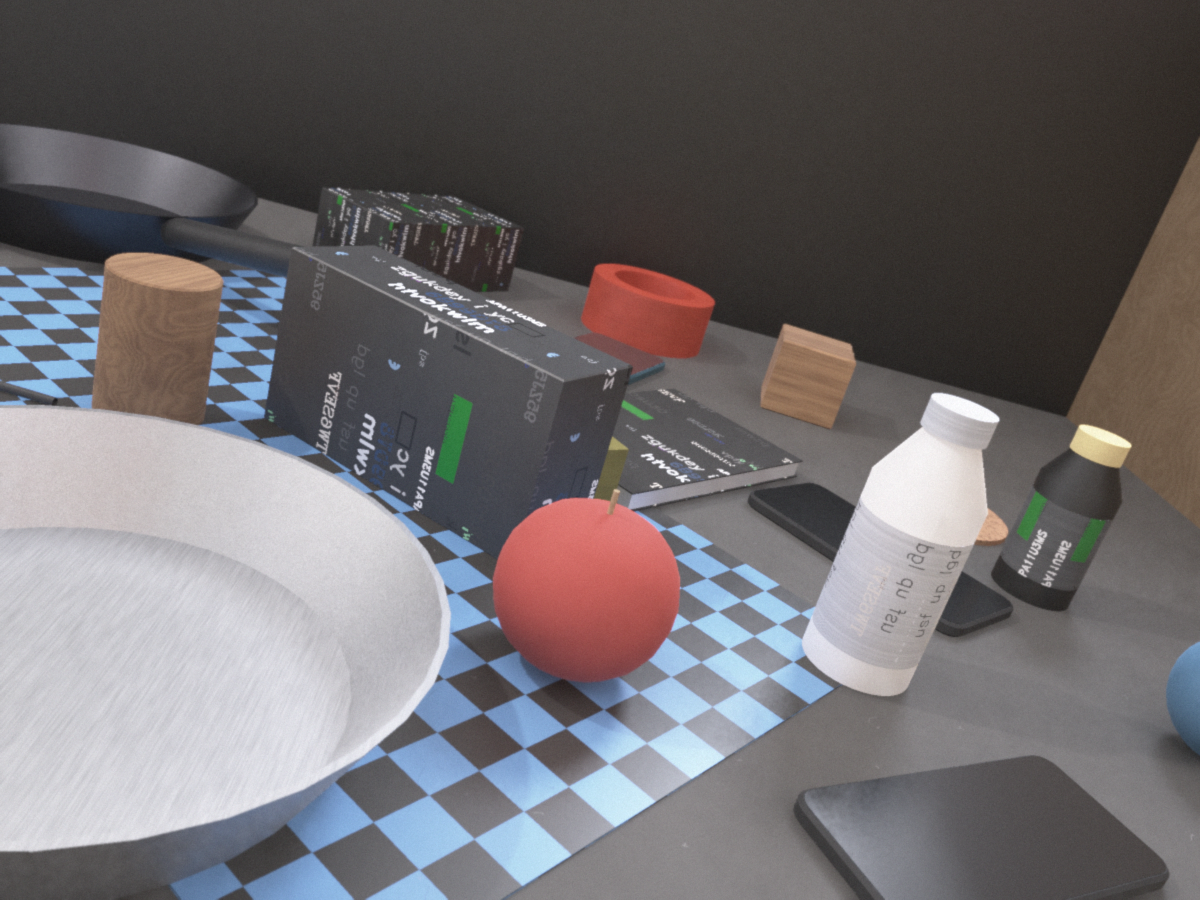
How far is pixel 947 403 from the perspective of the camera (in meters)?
0.451

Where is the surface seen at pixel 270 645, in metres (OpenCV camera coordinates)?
(-0.122, 0.073, 0.384)

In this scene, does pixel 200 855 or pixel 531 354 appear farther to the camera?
pixel 531 354

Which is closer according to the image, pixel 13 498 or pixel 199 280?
pixel 13 498

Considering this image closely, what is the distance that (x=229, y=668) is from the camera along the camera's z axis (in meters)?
0.366

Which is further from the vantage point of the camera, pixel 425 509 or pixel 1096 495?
pixel 1096 495

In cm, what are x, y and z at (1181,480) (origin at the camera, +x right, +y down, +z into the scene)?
(51.2, 2.7, 91.1)

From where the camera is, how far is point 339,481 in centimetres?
42.8

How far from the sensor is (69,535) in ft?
1.354

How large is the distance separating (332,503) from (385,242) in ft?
1.472

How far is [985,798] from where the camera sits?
1.358 feet

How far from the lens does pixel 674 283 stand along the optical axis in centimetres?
96.7

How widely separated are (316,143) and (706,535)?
25.32 inches

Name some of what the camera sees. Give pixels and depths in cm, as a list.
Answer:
- bottle [903, 551]: 45.2 cm
- phone [978, 836]: 39.0 cm

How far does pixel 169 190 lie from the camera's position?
89.0 cm

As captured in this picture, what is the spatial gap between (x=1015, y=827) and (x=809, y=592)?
0.179 m

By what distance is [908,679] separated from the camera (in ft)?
1.590

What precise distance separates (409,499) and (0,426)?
0.602 ft
